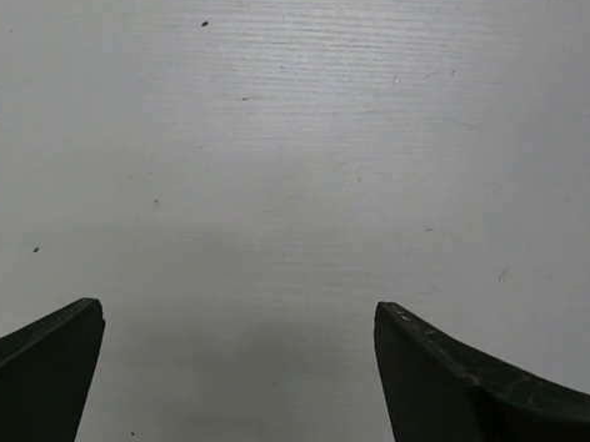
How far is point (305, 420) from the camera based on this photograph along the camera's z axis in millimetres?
283

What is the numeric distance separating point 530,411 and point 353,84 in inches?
8.84

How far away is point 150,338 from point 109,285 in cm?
3.9

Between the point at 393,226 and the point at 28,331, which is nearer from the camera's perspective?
the point at 28,331

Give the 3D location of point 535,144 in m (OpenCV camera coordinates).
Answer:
(0.128, -0.041, 0.276)

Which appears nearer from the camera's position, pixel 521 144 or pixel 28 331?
pixel 28 331

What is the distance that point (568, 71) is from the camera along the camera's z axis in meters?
0.274

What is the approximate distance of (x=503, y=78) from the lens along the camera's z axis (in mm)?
273

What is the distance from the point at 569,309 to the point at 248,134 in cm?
20.4

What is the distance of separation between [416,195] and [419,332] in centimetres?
16.9

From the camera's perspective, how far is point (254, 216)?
27.3 cm

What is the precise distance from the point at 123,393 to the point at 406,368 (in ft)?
0.707

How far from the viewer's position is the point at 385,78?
0.888ft

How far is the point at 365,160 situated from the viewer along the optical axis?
0.273m

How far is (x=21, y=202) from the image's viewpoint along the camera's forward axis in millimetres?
267

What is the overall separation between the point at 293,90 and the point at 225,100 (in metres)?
0.037

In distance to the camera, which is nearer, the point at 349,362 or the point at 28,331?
the point at 28,331

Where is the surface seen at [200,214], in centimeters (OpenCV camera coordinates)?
(-5.3, -0.4, 27.2)

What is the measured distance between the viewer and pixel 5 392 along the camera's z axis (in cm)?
8.7

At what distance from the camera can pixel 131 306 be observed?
274 mm

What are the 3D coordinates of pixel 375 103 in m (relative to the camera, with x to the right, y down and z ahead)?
(0.043, -0.063, 0.271)
